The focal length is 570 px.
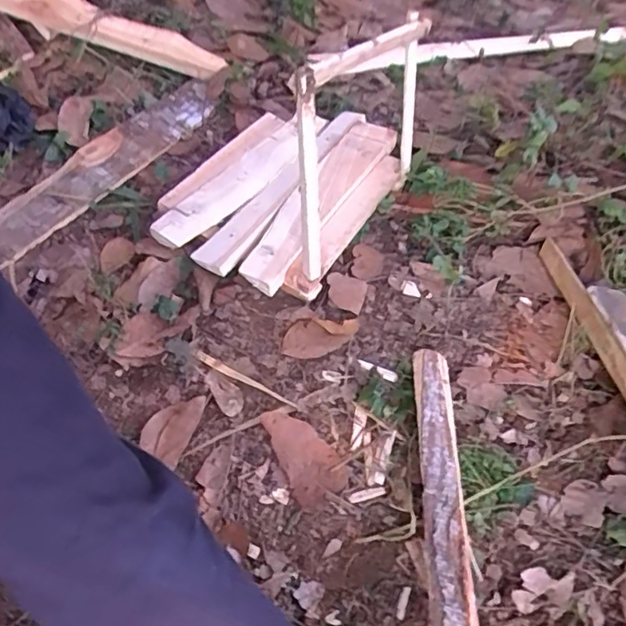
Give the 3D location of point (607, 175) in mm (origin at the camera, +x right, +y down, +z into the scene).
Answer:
(398, -186, 775)

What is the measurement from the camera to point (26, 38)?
1.018 m

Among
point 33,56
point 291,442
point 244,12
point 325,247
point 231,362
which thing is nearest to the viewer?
point 291,442

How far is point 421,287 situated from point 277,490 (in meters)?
0.325

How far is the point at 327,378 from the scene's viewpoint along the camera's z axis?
668mm

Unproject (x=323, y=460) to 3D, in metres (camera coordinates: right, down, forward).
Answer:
(0.011, 0.155, 0.606)

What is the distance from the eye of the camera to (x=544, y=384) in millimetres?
654

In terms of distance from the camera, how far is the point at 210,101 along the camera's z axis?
100.4cm

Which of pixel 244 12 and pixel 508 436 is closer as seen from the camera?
pixel 508 436

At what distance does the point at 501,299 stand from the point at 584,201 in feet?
0.532

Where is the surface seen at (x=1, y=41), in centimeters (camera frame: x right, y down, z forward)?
(-54.6, -47.7, 100.3)

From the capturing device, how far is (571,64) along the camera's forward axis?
1.012 m

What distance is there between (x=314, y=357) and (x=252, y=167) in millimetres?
343

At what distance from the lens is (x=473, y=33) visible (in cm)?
113.7

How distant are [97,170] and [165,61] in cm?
28.6

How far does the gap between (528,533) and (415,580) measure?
11.9 cm

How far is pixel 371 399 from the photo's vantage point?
0.643 metres

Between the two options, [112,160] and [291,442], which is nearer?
[291,442]

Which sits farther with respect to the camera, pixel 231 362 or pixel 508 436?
pixel 231 362

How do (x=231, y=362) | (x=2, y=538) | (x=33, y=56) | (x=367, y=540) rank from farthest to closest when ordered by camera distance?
(x=33, y=56) → (x=231, y=362) → (x=367, y=540) → (x=2, y=538)

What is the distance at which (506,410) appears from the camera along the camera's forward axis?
0.636m

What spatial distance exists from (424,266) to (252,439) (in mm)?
320

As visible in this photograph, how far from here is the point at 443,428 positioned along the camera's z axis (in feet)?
1.971
